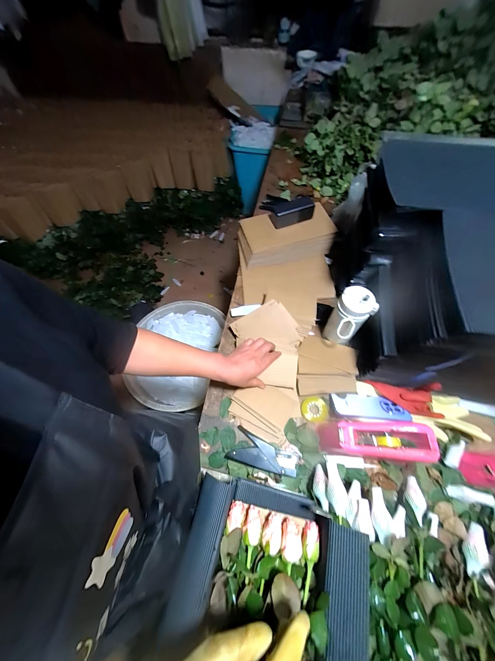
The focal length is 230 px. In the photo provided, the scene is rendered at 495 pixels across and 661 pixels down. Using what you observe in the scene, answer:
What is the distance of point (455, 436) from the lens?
1.711 feet

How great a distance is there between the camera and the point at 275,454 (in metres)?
0.506

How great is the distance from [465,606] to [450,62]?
1502mm

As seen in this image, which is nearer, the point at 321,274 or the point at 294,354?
the point at 294,354

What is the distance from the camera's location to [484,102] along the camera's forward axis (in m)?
0.683

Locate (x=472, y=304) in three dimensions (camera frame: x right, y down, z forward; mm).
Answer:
(352, -41, 368)

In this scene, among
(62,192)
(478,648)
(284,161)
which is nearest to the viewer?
(478,648)

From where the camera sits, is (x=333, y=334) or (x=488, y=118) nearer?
(x=333, y=334)

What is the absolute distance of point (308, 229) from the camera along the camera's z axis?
29.11 inches

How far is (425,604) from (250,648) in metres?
0.293

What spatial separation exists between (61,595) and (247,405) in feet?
1.405

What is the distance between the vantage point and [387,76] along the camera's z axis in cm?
90.1

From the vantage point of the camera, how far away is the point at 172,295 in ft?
5.851

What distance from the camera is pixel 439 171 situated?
18.78 inches

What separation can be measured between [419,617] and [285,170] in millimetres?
1374

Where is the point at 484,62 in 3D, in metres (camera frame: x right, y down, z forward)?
(0.761, -0.857, 0.752)

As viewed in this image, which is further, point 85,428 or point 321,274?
point 321,274

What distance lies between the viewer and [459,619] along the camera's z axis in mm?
389

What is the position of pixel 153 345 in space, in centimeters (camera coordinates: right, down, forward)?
(-17.5, 2.7, 43.8)

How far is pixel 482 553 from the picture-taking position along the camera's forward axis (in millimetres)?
422

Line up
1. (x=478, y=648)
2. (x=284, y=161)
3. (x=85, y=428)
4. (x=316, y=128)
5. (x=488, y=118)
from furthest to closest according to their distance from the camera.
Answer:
(x=284, y=161) → (x=316, y=128) → (x=488, y=118) → (x=478, y=648) → (x=85, y=428)

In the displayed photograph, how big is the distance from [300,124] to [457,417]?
1350 millimetres

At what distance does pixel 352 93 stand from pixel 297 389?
117.3 cm
